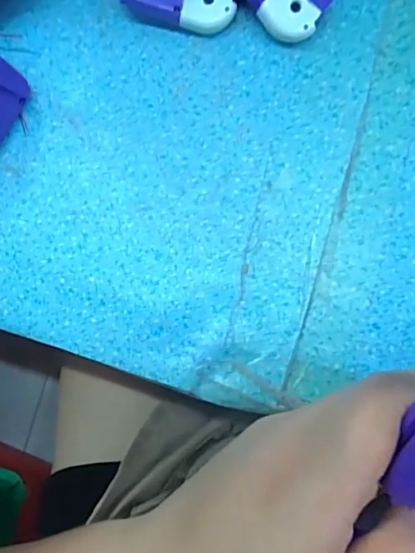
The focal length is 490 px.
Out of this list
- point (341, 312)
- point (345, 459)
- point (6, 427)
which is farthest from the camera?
point (6, 427)

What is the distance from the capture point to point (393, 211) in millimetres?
242

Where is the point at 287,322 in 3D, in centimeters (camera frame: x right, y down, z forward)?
(3.7, 2.2, 23.9)

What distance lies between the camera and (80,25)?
256 mm

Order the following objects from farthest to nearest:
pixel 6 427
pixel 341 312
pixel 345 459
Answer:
pixel 6 427 > pixel 341 312 > pixel 345 459

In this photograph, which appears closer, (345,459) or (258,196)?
(345,459)

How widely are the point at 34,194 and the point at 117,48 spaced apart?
3.54 inches

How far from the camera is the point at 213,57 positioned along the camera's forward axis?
25.1cm

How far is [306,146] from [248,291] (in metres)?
0.077

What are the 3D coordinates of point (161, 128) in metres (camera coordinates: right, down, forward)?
(-0.024, -0.077, 0.250)

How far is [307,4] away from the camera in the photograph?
238 mm

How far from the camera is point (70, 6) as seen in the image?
25.7 cm

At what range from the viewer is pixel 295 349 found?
0.239 metres

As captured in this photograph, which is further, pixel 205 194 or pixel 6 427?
pixel 6 427

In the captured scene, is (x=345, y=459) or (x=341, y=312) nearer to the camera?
(x=345, y=459)

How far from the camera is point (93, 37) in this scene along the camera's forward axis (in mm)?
255

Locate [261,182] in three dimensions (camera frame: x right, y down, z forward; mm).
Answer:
(26, -47, 246)

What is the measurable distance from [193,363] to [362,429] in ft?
0.360

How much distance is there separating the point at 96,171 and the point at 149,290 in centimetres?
6.9

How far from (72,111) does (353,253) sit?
0.527 ft

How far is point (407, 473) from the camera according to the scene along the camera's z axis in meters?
0.145

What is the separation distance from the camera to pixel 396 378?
14.8 cm

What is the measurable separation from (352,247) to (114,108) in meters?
0.139
